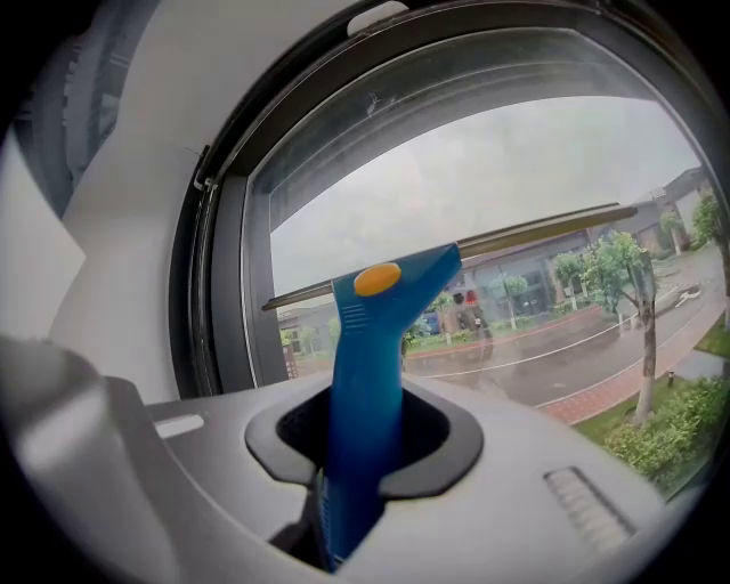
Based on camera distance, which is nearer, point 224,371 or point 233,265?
point 224,371

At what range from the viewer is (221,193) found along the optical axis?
0.251m

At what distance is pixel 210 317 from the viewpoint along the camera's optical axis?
205 mm

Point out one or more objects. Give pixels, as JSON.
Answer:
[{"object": "handle", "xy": [367, 375]}, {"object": "blade", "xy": [537, 228]}]

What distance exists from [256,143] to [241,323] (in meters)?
0.340

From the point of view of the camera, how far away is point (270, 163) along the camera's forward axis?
27.4cm

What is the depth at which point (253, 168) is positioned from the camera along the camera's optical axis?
29.3 centimetres

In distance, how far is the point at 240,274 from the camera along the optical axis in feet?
0.867

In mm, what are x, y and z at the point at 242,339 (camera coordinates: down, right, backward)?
(83, -207, -240)

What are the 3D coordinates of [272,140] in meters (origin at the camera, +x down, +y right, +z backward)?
(-0.289, -0.190, -0.249)

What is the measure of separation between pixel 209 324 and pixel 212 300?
0.037 metres

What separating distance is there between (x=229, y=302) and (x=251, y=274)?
0.069m

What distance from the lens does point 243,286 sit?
0.266m

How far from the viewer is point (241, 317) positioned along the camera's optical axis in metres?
0.249

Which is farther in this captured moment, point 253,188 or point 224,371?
point 253,188

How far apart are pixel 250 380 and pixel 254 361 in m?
0.033

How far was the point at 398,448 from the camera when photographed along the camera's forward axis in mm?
63
